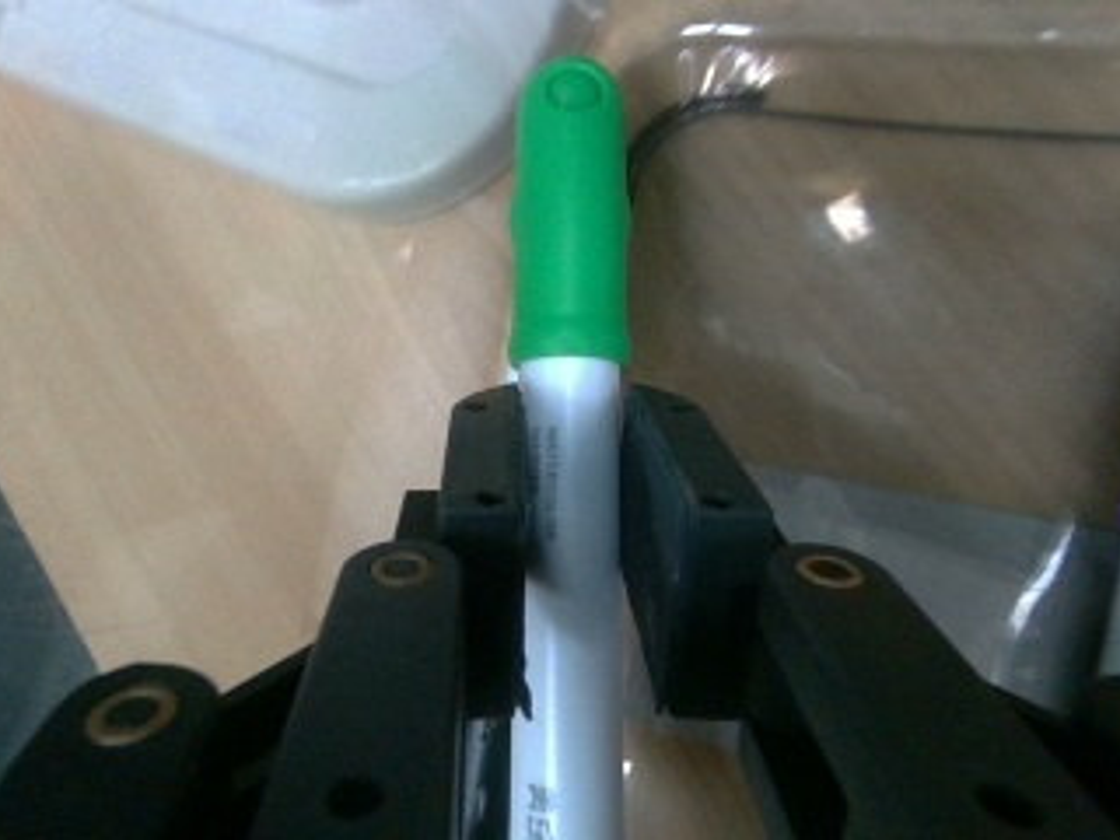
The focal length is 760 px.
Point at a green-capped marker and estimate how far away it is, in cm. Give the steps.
Location: (572, 208)
Opposite edges: (512, 211), (628, 211)
Size in pixels = 628 − 512 = 116 px
True size ≈ 1.6 cm
Depth = focal length × true size / size in pixels = 760 × 1.6 / 116 = 10.5 cm
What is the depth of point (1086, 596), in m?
0.12
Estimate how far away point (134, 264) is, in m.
0.18
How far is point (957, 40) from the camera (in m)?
0.12
